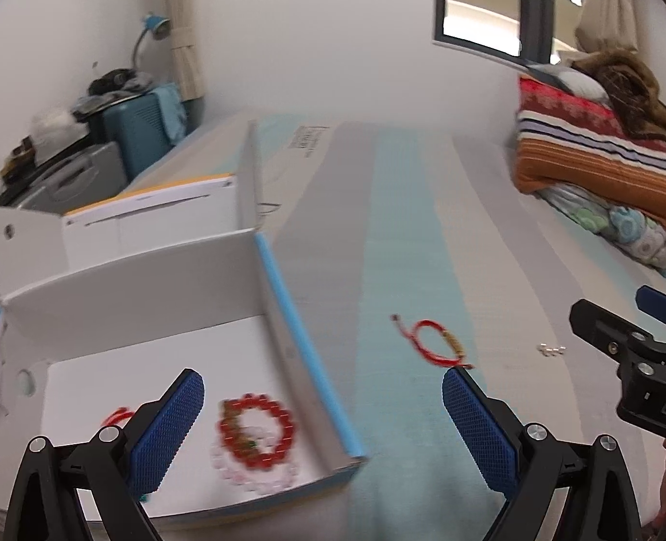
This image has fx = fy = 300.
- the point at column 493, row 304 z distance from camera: 39 centimetres
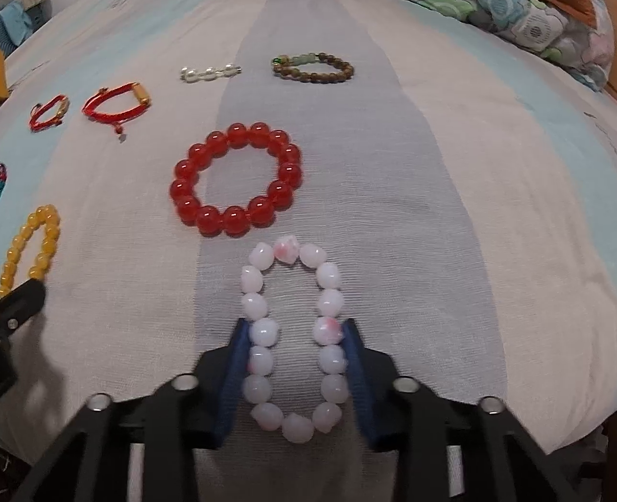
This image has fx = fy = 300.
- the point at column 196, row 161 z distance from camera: 16 centimetres
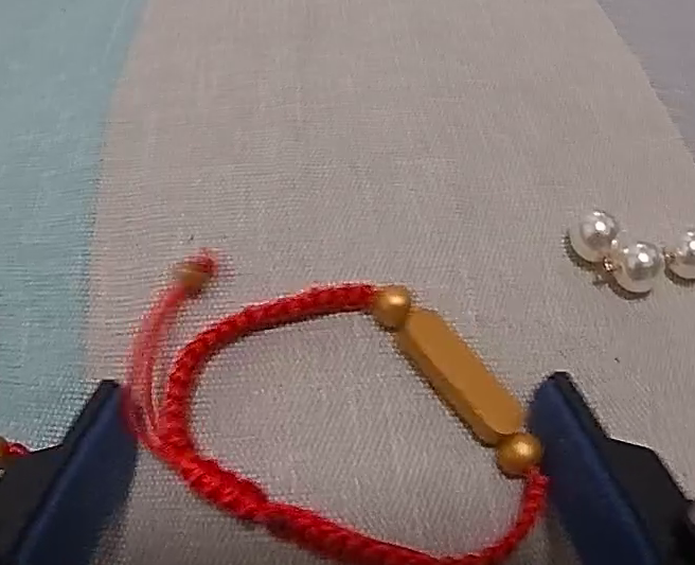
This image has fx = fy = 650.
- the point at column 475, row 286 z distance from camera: 13 centimetres
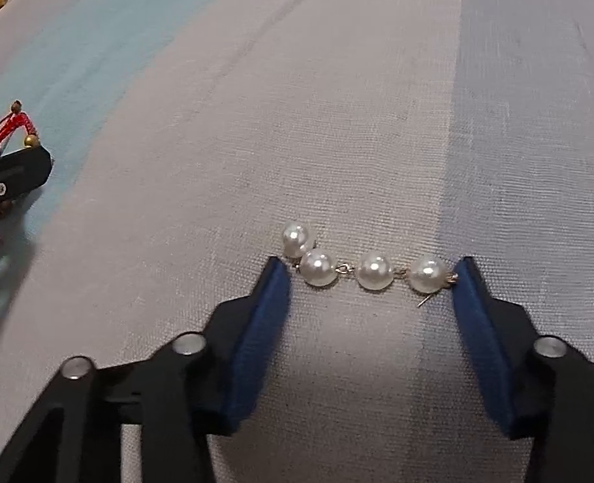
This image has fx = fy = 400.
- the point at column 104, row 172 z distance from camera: 15 centimetres
